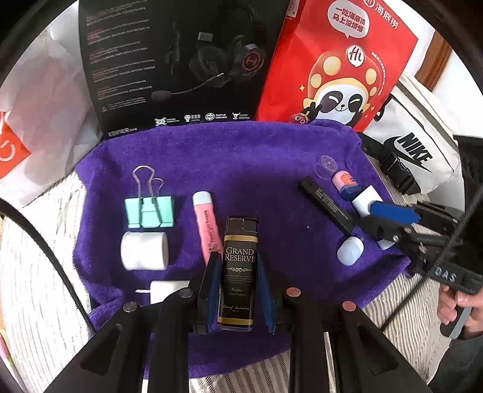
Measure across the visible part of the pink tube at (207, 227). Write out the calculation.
Physical span: about 1.5 cm
Edges: (198, 229), (217, 225)
Span in the image = sqrt((217 - 198)^2 + (229 - 225)^2) = 19 px
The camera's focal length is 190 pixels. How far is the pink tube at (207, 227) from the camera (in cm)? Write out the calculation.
Depth = focal length * physical span / span in the image = 190 * 1.5 / 19 = 15.0 cm
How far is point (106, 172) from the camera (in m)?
0.138
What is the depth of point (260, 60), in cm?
15.7
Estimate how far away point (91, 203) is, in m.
0.117
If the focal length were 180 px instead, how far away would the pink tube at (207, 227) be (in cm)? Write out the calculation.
Depth = focal length * physical span / span in the image = 180 * 1.5 / 19 = 14.2 cm
